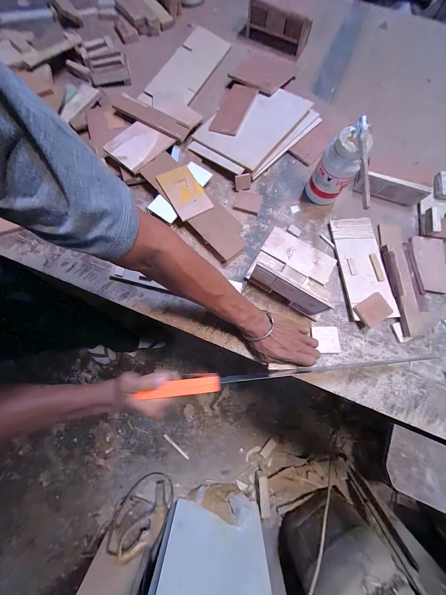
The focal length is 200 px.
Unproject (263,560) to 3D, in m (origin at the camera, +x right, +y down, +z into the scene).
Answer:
(0.149, 0.962, 0.744)

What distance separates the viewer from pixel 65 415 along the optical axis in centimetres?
30.9

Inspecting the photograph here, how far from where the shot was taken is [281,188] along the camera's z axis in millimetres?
495

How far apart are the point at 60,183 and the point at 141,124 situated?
1.616ft

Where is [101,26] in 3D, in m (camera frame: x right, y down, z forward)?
(-0.389, -0.864, 0.649)

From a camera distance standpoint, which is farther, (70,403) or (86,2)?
(86,2)

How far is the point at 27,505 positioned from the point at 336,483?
144.2 cm

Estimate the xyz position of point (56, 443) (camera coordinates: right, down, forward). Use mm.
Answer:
(-820, 719, 1001)

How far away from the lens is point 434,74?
2.025ft

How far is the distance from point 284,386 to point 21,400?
1077mm

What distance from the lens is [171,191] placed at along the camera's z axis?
17.99 inches

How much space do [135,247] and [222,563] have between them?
1.186 meters

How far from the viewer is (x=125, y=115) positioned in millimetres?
492

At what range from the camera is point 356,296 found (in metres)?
0.429

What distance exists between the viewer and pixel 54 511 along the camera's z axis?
3.087 feet

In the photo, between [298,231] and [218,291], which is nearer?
[218,291]

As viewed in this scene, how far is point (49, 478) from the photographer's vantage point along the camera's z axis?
0.975 metres

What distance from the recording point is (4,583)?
0.862 m

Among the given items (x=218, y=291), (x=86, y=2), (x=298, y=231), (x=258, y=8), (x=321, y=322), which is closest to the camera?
(x=218, y=291)

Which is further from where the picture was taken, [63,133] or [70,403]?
[70,403]

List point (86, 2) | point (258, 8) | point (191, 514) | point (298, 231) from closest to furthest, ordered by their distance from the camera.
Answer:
point (298, 231) < point (258, 8) < point (86, 2) < point (191, 514)

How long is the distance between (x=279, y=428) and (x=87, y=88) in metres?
1.515

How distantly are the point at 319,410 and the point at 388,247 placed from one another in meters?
0.941
